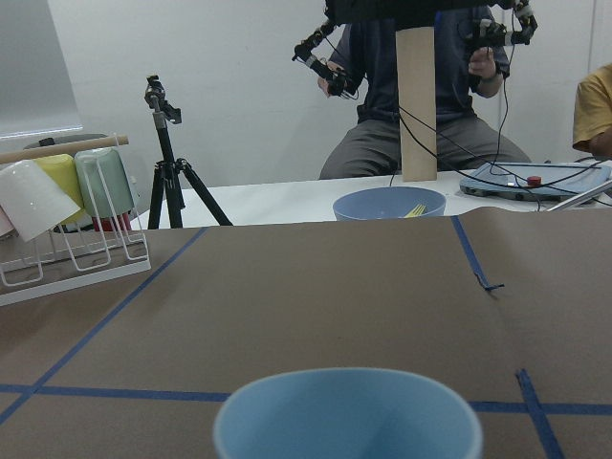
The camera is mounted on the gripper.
[request] Camera distance of the point at (222, 44)? Report lengths in millimeters. Just the number.
[reply] 2430
[request] How far would I have to move to get from the point at (411, 181) to the point at (222, 44) in a straight line? Report lengths in millimeters. Just the number.
[reply] 1660
[request] How far does the camera sit from the point at (21, 432)? Report lengths in millimeters. Just the number.
[reply] 333
[request] Range to the point at (579, 172)? Report lengths in millimeters. Just the number.
[reply] 1027
